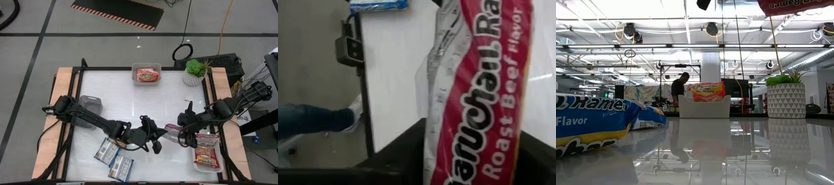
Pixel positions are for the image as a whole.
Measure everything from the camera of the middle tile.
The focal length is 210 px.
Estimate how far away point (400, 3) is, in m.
0.361
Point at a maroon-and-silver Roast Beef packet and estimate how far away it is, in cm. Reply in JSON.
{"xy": [479, 88], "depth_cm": 6.7}
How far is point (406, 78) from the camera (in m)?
0.369
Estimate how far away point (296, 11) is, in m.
1.683
